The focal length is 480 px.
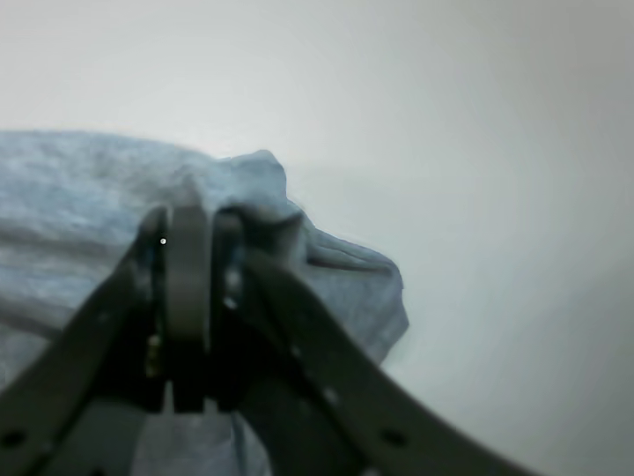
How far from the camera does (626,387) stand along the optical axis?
0.934ft

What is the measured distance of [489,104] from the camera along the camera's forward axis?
0.271m

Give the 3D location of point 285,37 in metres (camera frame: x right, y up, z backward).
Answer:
(-0.017, 0.098, -0.245)

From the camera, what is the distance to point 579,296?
0.280m

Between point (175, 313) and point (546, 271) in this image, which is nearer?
point (175, 313)

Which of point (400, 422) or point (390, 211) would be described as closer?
point (400, 422)

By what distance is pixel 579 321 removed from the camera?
279mm

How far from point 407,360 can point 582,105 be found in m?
0.163

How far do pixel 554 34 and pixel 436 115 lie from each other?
7.9 cm

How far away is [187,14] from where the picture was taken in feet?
0.762

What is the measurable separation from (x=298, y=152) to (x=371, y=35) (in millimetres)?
70

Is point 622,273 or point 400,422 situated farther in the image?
point 622,273

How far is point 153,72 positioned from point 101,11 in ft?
0.123

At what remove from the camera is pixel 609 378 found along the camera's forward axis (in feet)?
0.926

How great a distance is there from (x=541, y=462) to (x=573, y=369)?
51 millimetres

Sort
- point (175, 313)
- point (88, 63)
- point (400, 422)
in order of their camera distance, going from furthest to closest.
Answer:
point (88, 63) > point (175, 313) > point (400, 422)

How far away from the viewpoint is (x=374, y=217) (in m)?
0.252

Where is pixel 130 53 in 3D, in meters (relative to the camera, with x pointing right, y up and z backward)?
(-0.089, 0.088, -0.224)

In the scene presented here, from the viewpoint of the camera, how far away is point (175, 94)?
22.9cm

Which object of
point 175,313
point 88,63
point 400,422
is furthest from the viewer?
point 88,63

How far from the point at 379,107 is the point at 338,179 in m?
0.042

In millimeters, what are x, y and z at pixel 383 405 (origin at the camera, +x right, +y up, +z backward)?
(8, -22, -64)

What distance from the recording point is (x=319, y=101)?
0.812 feet
